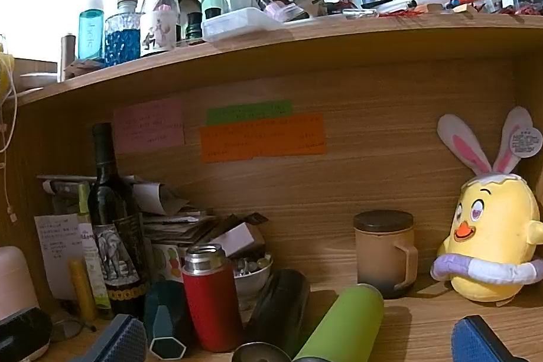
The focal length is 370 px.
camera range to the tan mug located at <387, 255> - 0.502m
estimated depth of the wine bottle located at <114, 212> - 0.453m
